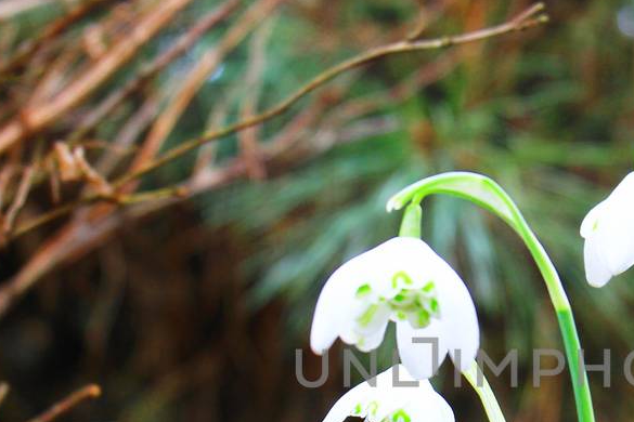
The width across the snowdrop flower at (402, 302) works out to 3 cm.
From the green flower stem at (580, 388) to the snowdrop flower at (402, 302) it is 4 cm.
